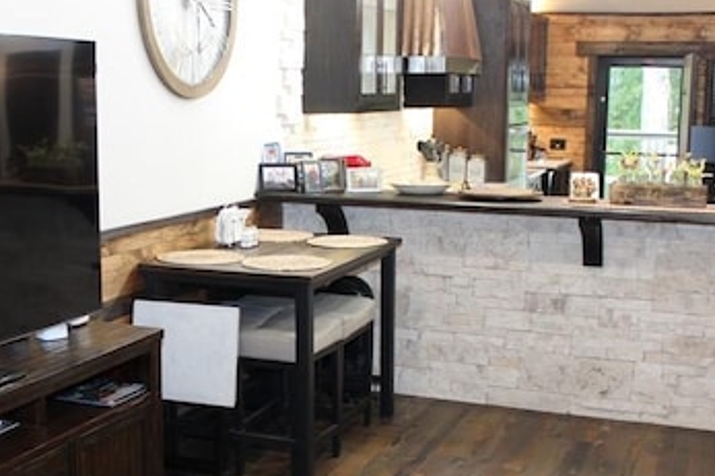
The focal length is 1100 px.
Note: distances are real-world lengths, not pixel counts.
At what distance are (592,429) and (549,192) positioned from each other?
4.52m

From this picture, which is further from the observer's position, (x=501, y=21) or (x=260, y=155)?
(x=501, y=21)

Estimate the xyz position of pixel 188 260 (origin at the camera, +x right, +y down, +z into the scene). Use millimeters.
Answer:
(-664, 88, 4279)

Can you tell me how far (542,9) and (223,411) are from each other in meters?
7.21

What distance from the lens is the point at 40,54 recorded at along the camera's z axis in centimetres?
316

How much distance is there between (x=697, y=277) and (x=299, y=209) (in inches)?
74.5

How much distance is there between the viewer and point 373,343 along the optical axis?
5249 mm

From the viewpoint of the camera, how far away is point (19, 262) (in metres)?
3.09

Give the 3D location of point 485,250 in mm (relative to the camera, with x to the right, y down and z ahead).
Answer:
(594, 61, 5255)

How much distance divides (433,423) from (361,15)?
211 cm

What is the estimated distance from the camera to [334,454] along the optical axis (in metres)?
4.51

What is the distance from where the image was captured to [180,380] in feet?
13.3

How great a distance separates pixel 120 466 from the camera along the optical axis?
335cm

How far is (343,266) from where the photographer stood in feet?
14.1

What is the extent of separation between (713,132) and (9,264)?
282 inches

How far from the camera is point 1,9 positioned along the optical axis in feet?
11.4

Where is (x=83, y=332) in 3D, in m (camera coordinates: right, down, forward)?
(-0.89, 0.31, 3.49)

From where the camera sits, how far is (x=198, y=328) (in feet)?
13.2

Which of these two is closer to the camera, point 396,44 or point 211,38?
point 211,38

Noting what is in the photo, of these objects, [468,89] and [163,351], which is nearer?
[163,351]

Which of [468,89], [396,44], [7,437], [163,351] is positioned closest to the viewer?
[7,437]

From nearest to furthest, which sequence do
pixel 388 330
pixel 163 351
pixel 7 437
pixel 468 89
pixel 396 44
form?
1. pixel 7 437
2. pixel 163 351
3. pixel 388 330
4. pixel 396 44
5. pixel 468 89

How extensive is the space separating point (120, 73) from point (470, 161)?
265cm
